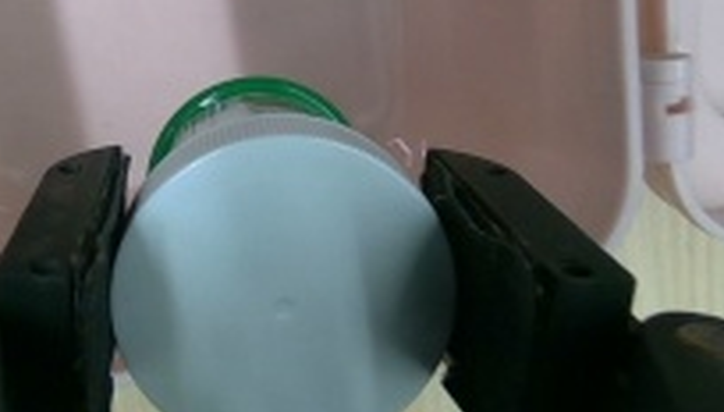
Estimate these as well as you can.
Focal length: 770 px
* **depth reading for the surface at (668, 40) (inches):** 6.2
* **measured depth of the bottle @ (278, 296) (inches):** 3.1
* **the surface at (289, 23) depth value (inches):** 10.2
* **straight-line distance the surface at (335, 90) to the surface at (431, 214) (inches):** 7.5
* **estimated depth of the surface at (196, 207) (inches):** 3.0
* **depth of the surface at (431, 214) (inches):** 3.3
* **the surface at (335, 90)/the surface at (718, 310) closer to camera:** surface at (335, 90)
